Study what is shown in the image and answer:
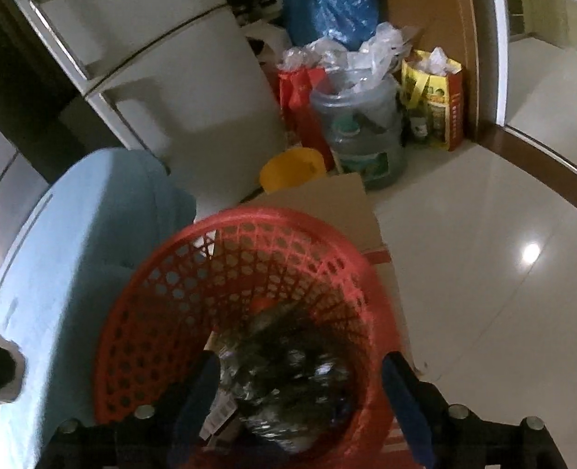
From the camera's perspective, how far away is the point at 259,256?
0.252 metres

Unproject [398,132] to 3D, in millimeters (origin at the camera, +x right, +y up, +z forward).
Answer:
(347, 337, 833)

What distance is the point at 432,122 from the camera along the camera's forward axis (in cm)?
89.2

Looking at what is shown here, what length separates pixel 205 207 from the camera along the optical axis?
1043 millimetres

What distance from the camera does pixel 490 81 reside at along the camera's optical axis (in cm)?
77.4

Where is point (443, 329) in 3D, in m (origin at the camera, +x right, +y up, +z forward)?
(0.388, -0.227, 0.606)

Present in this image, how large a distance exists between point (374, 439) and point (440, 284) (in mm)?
676

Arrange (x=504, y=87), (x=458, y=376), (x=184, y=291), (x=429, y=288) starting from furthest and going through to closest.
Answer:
(x=504, y=87) > (x=429, y=288) > (x=458, y=376) > (x=184, y=291)

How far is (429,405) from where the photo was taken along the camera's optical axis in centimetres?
6.8

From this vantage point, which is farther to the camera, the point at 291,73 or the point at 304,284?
the point at 291,73

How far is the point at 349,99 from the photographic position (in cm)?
72.7

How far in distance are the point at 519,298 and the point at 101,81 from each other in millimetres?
1314

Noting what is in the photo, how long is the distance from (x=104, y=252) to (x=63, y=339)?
3.63 inches

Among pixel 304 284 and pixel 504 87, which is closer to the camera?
pixel 304 284

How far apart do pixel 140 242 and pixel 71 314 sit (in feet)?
0.366

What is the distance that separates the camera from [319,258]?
20.8 cm

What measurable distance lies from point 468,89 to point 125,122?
1153 millimetres

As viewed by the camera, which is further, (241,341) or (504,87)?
(504,87)

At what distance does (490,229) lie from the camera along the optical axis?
71.2cm

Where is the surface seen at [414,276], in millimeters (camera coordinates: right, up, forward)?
(340, -106, 711)

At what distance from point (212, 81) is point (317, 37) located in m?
0.477

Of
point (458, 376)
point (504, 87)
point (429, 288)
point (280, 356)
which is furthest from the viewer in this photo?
point (504, 87)

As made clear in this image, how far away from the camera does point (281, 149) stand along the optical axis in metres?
1.081
